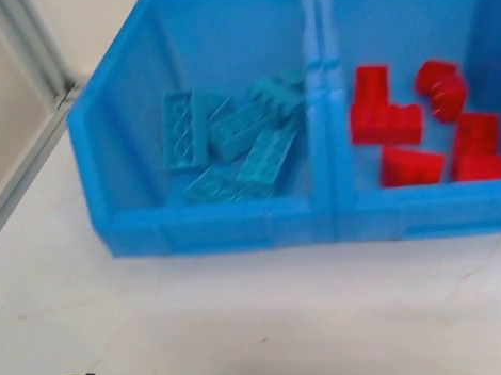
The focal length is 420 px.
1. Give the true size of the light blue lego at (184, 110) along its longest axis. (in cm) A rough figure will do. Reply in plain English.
At its longest, the light blue lego at (184, 110) measures roughly 7 cm.
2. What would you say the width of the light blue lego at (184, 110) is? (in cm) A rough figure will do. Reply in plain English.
The width of the light blue lego at (184, 110) is 4 cm.
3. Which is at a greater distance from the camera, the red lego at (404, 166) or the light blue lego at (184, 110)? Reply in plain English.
Of the two, the red lego at (404, 166) and the light blue lego at (184, 110), the farther is the light blue lego.
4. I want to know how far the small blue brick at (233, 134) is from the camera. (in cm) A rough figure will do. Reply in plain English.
The distance from the camera to the small blue brick at (233, 134) is 37 cm.
